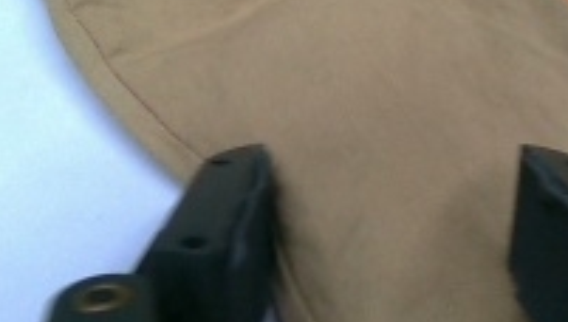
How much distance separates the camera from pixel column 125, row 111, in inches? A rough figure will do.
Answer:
Roughly 5 in.
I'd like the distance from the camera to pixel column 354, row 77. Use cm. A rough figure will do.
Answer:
Looks like 11 cm.
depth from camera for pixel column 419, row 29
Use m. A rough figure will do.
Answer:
I'd say 0.12 m.
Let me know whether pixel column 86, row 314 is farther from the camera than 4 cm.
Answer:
yes
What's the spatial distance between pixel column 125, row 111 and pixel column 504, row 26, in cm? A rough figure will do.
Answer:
Roughly 7 cm.
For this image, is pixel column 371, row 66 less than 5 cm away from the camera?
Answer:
no
